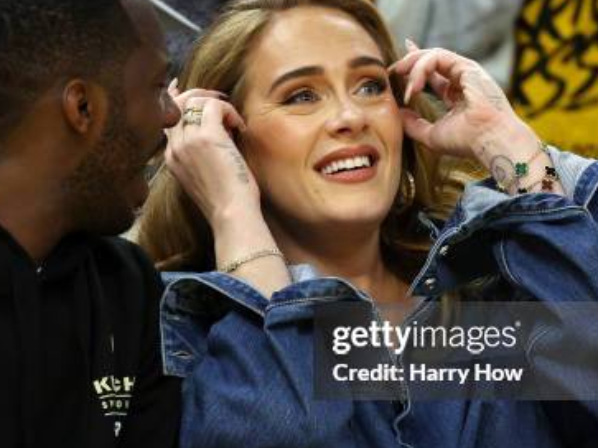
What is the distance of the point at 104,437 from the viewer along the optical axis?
5.75m

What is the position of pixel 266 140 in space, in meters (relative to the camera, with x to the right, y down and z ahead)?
(-0.06, -0.15, 7.02)

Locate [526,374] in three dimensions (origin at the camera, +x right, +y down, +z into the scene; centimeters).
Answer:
(37, 25, 645)

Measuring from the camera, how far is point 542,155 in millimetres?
6811

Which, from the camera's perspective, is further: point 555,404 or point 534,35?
point 534,35

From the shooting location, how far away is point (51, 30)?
5.60 meters

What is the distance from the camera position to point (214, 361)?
6.29 metres

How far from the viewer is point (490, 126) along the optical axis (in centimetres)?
696

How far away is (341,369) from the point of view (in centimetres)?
625

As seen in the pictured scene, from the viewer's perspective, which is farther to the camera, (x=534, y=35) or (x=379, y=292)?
(x=534, y=35)

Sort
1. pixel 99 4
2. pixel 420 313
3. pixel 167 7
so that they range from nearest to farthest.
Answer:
pixel 99 4
pixel 420 313
pixel 167 7

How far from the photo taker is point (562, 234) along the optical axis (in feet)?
21.0

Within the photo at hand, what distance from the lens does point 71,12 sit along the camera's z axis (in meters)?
5.63

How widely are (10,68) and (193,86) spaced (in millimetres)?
1722

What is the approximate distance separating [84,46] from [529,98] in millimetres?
4374

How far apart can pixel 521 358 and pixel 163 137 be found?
29.3 inches

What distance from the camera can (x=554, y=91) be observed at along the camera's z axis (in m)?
9.88

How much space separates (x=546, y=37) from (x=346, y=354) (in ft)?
12.2

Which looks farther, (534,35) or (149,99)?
(534,35)

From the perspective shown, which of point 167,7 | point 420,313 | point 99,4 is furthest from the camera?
point 167,7

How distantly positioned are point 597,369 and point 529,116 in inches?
144

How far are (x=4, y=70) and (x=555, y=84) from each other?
4.40 metres

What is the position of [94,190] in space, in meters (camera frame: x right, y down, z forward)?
(-0.30, -0.05, 5.78)
